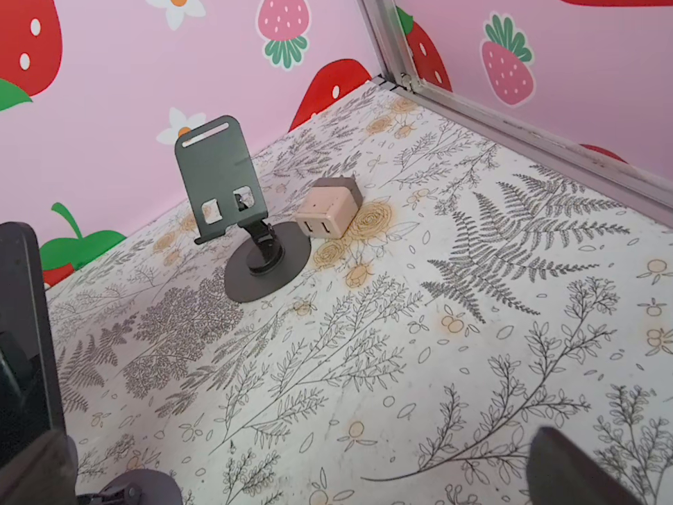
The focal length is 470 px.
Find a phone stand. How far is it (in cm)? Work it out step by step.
Pixel: (268, 261)
Edge pixels: (188, 132), (280, 288)
Size in pixels = sqrt((280 - 188)**2 + (288 - 132)**2) = 181 px
Real size ~ 13.7 cm
Depth = focal length * real size / size in pixels = 470 * 13.7 / 181 = 35.6 cm
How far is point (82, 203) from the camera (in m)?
0.574
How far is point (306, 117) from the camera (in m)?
0.620
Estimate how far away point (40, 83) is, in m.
0.514
